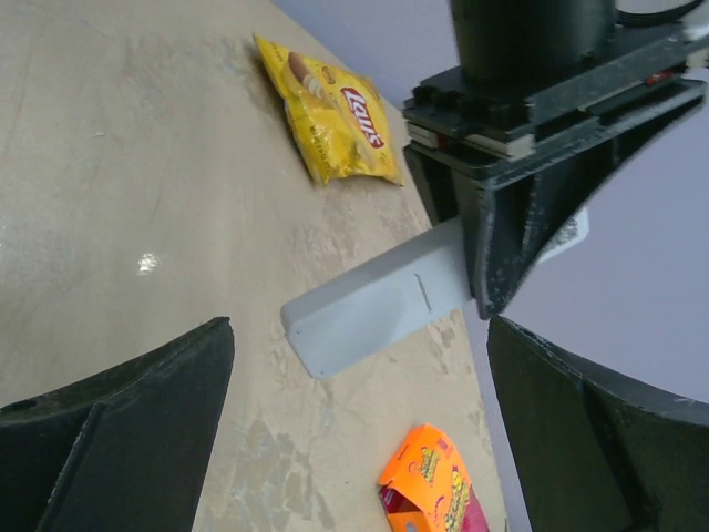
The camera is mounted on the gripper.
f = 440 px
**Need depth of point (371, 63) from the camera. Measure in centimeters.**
68.3cm

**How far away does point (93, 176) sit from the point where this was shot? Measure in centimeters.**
28.2cm

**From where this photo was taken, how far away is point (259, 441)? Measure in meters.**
0.322m

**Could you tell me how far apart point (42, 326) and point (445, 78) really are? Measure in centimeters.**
24.2cm

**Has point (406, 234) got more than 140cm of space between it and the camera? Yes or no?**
no

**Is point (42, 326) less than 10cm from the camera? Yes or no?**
no

